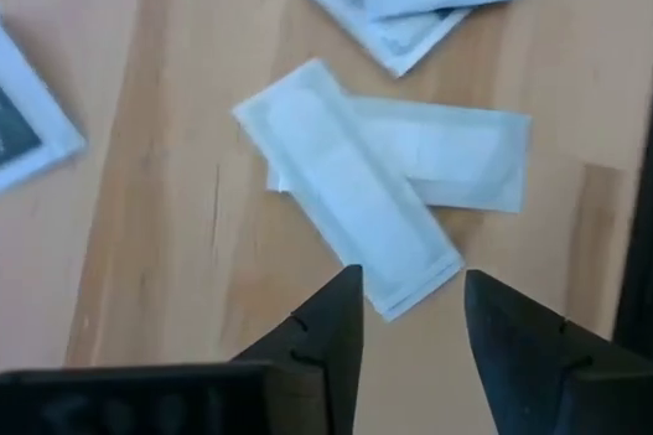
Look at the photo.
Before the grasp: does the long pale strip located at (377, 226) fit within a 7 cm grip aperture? Yes
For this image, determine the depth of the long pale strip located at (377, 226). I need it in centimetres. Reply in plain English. 13.7 cm or so.
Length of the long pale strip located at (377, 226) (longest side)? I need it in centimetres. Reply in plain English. It's 8.8 cm long.
